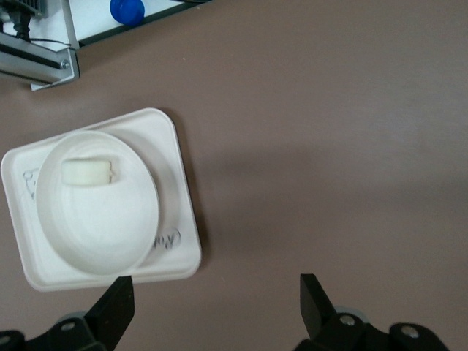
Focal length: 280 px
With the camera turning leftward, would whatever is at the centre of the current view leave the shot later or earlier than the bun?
Earlier
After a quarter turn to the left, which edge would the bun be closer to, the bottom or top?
Bottom
